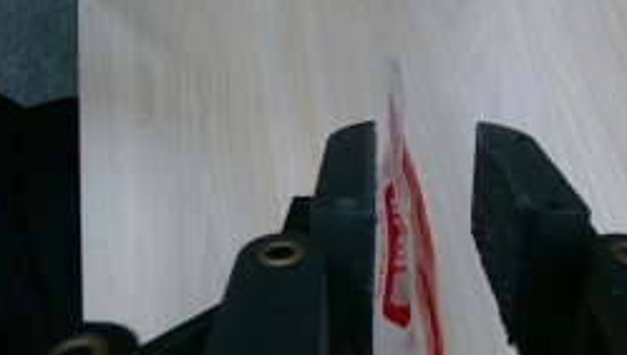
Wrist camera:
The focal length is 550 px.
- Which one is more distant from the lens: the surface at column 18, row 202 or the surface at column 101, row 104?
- the surface at column 18, row 202
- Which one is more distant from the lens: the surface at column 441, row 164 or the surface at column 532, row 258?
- the surface at column 441, row 164
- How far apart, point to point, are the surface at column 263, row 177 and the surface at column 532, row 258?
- 0.256 m
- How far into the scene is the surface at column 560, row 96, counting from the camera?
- 0.333 m
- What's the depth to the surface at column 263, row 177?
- 0.323 m
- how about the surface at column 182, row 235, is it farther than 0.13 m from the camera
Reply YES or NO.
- YES
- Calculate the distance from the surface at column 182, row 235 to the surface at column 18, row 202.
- 0.150 m
